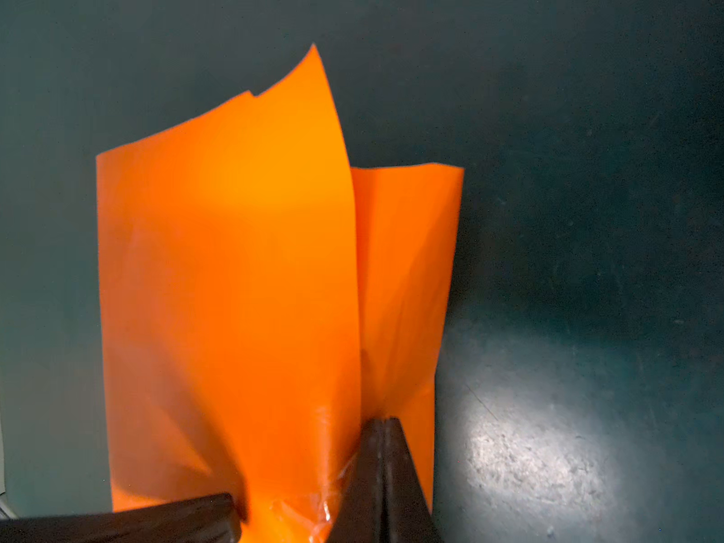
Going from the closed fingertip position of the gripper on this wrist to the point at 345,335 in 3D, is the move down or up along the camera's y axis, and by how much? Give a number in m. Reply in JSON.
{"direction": "up", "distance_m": 0.031}

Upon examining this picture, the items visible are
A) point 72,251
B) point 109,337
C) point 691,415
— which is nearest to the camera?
point 691,415

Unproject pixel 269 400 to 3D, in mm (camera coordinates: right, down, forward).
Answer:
(-29, 38, 98)

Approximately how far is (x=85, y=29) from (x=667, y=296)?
18.65 inches

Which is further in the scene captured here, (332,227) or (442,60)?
(442,60)

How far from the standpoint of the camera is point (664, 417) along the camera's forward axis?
113mm

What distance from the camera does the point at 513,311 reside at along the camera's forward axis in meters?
0.13

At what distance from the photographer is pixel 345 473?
0.293 ft

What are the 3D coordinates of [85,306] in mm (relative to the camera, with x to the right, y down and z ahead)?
(-282, 33, 323)

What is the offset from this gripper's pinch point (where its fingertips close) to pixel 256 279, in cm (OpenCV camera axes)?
(-3.8, -4.7, 0.2)

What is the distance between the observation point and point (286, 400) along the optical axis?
0.314 ft

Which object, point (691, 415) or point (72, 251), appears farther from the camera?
point (72, 251)

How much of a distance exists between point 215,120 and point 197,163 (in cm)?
1.6

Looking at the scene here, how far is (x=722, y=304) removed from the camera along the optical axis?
0.339 ft

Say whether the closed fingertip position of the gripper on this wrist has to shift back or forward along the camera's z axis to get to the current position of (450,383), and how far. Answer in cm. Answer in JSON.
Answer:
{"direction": "forward", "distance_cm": 5.4}

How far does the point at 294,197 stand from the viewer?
0.301ft

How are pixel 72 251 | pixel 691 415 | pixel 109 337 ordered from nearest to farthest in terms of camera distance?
pixel 691 415 → pixel 109 337 → pixel 72 251

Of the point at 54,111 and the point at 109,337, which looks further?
the point at 54,111

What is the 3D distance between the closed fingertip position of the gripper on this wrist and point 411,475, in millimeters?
26

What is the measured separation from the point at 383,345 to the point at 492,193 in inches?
3.34

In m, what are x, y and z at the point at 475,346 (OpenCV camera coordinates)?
(0.054, 0.033, 0.143)

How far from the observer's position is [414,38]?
5.75 inches

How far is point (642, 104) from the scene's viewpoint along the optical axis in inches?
4.30

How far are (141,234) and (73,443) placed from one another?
377mm

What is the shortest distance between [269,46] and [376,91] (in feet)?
0.28

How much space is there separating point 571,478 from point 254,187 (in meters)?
0.17

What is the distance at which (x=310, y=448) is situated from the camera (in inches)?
3.66
